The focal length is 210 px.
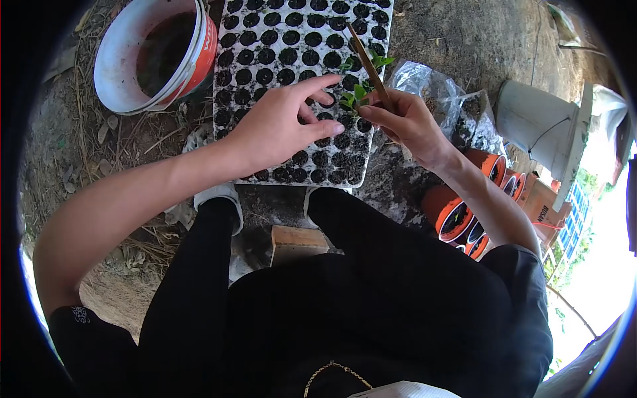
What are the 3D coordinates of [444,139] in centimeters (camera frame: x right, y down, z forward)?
(14.9, -8.3, 22.6)

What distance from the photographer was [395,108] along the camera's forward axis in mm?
253

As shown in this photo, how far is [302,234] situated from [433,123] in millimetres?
461

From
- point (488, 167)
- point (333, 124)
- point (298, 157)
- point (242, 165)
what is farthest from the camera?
point (488, 167)

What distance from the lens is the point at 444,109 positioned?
46.3 cm

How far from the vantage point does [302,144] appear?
0.20m

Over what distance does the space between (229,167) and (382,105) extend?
0.21 metres

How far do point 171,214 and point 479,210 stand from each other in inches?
26.66

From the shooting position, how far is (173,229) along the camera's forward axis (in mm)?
449

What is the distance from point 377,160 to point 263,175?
1.052 feet

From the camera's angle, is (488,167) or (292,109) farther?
(488,167)

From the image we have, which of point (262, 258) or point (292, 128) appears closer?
point (292, 128)

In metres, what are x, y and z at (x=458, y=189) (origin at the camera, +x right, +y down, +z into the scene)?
(0.190, -0.022, 0.259)

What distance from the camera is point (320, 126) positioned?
222 millimetres

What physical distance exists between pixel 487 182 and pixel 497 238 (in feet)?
0.36

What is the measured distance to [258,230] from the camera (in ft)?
1.86

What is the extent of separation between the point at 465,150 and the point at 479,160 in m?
0.10

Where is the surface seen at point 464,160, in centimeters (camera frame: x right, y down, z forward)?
(18.4, -5.9, 23.0)

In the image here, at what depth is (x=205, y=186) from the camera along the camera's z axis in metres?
0.16

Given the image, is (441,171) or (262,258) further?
(262,258)

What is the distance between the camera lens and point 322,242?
22.83 inches

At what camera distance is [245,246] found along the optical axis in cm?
56.8

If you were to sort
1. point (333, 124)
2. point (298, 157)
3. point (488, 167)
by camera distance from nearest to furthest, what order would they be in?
point (333, 124)
point (298, 157)
point (488, 167)
